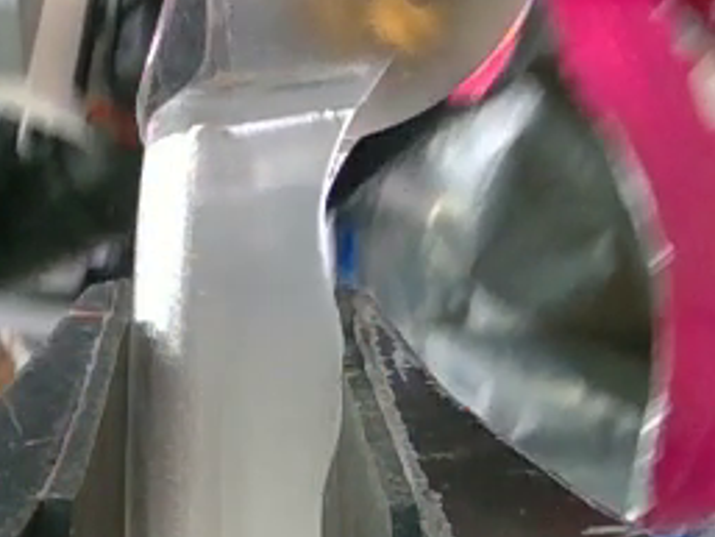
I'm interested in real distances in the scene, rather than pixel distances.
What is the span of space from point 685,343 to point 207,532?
0.185 meters

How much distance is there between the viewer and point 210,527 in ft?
0.386

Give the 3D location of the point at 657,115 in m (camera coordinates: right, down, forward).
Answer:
(0.070, -0.036, 0.288)

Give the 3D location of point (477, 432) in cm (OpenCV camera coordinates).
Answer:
(0.9, 1.3, 9.7)

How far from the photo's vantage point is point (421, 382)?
107 millimetres

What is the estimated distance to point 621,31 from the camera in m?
0.296

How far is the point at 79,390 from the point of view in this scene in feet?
0.332

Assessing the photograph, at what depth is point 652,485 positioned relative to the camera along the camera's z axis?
11.53 inches

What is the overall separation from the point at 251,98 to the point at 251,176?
11 mm

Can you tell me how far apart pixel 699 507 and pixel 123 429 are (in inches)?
8.51

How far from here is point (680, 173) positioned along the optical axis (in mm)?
285

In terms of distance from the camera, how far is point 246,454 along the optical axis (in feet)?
0.394

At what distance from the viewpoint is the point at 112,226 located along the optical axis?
16.49 inches

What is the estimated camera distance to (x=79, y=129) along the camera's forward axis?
0.381 metres

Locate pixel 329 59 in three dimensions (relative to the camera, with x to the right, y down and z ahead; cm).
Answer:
(-0.3, -2.5, 14.1)
